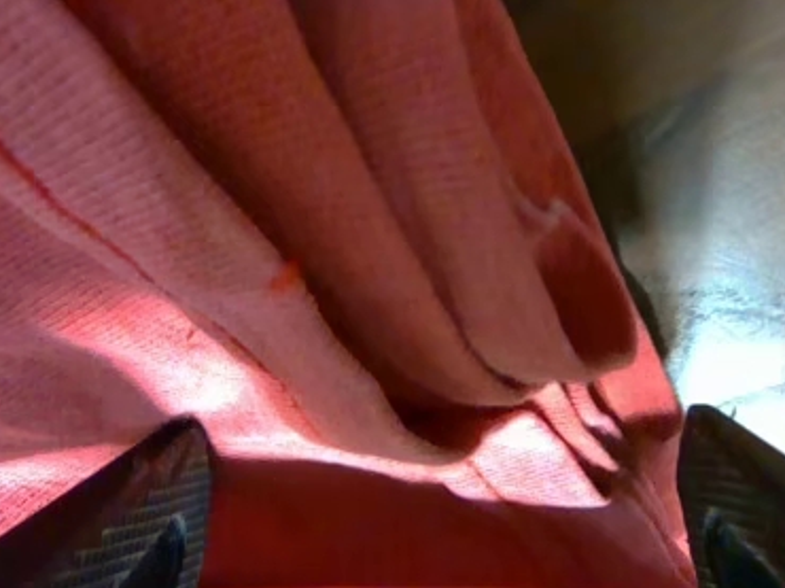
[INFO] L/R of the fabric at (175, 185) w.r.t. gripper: left
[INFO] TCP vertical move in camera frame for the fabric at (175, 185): up
